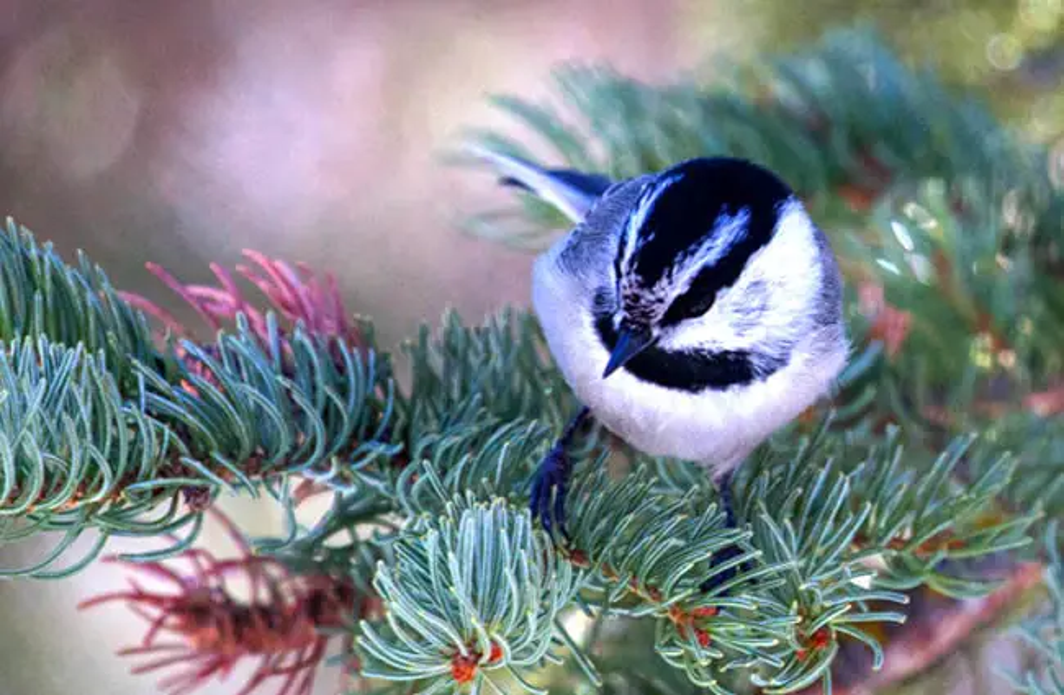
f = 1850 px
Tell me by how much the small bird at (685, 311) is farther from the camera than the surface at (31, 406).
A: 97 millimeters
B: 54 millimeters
B
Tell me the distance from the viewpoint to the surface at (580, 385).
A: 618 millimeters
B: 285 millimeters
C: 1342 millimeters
B
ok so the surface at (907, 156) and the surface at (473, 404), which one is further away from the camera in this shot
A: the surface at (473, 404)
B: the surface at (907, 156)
B
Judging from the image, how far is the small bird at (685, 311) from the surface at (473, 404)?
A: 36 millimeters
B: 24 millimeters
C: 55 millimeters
A
